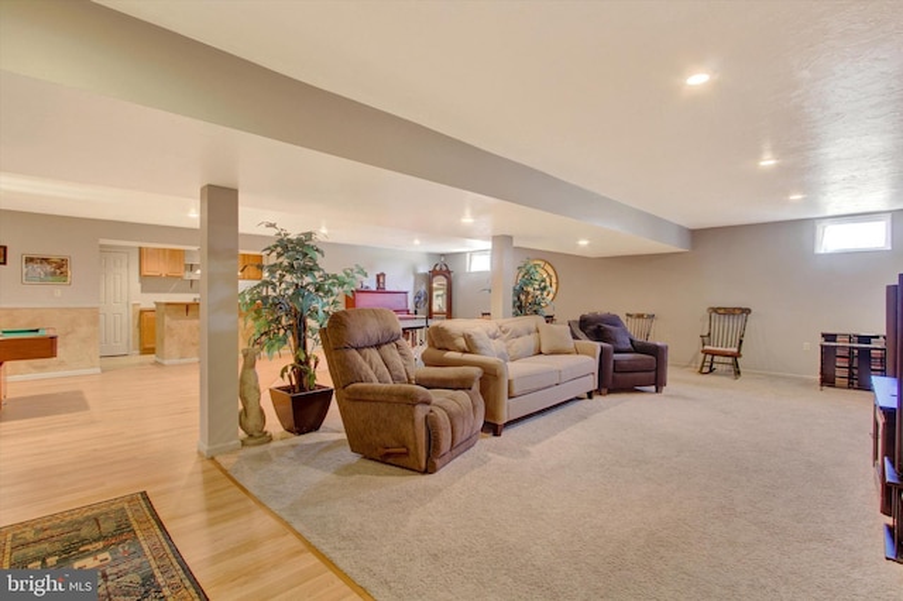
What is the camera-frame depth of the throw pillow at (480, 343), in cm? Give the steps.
Opposite edges: (464, 332), (497, 356)
Real size parallel to the image plane ≈ 39.2 cm
Size in pixels = sqrt((497 - 464)^2 + (356 - 332)^2) = 41 px
Focal length ≈ 420 px
Depth = focal length * real size / size in pixels = 420 * 39.2 / 41 = 401.6 cm
